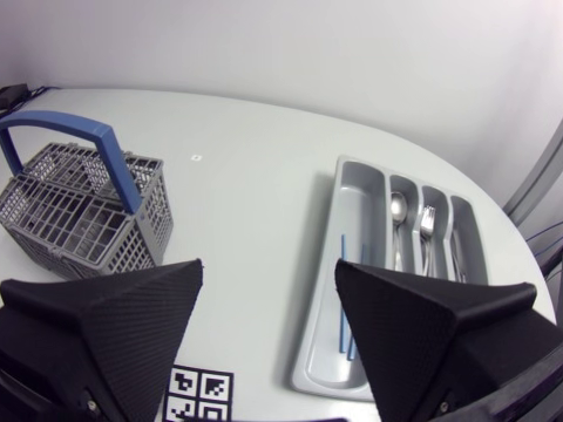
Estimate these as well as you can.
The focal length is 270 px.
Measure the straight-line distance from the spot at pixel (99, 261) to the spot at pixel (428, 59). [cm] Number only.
72.7
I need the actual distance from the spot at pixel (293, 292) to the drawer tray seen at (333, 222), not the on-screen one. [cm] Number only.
10.4
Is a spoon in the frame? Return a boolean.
true
